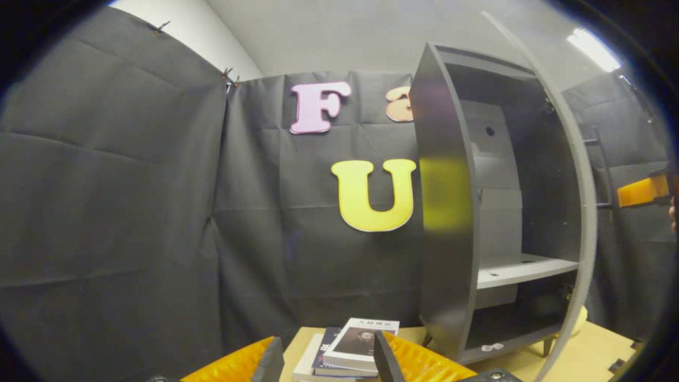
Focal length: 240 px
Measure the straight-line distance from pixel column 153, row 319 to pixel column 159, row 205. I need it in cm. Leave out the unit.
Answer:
44.3
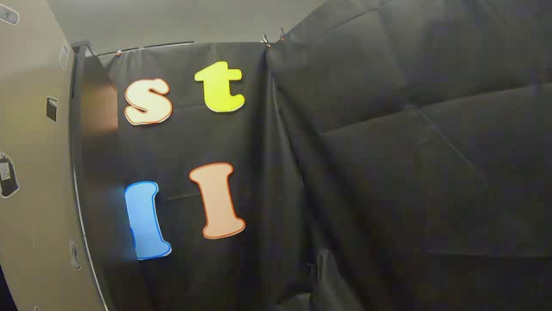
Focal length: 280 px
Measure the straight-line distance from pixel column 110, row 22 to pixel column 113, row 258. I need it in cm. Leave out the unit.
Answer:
135.0
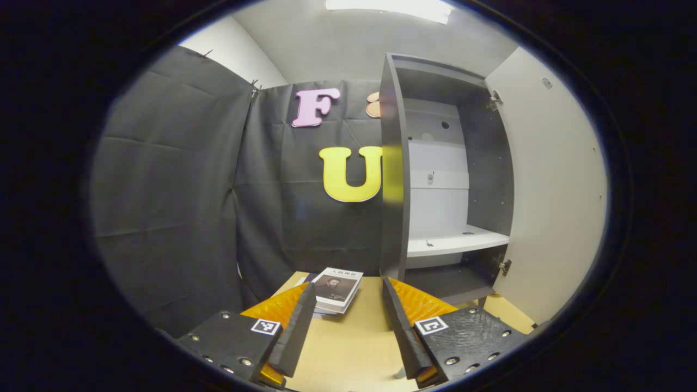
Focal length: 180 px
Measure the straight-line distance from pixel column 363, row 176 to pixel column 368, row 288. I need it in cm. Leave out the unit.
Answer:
66.3
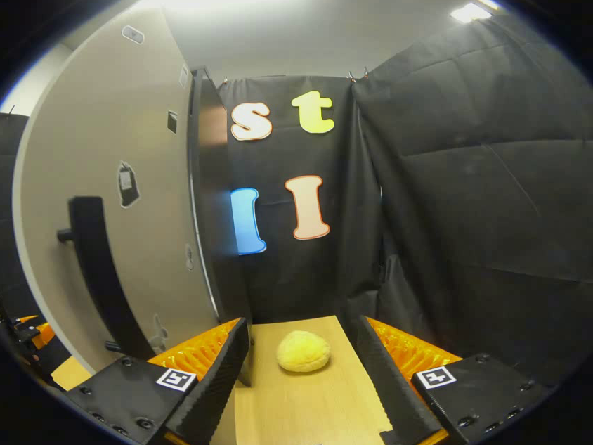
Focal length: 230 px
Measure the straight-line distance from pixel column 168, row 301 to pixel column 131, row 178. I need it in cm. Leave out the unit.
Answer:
15.9
